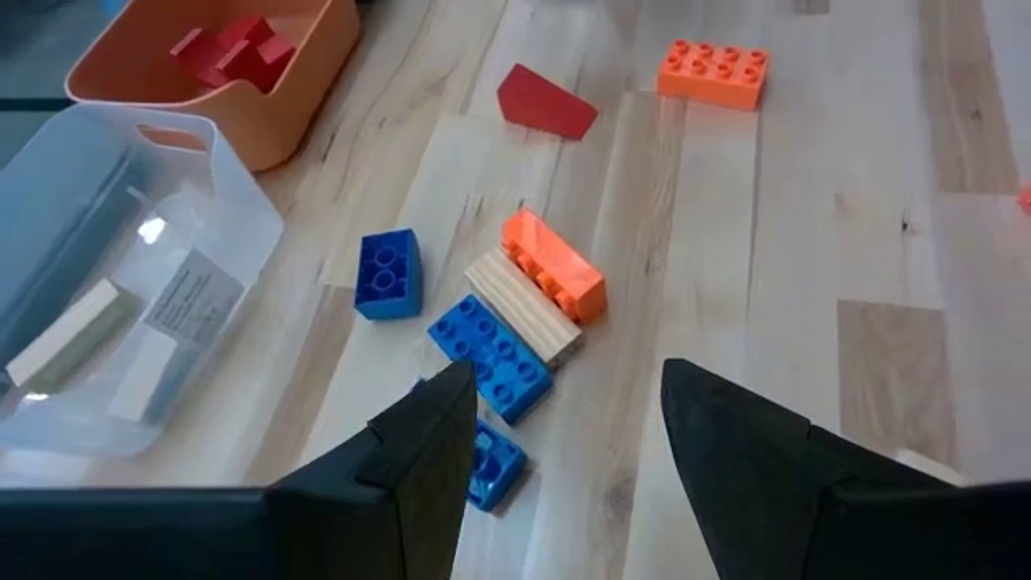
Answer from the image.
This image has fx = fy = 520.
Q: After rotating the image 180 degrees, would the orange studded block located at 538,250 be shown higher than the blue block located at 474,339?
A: no
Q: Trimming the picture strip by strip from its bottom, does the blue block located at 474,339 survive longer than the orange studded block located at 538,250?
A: no
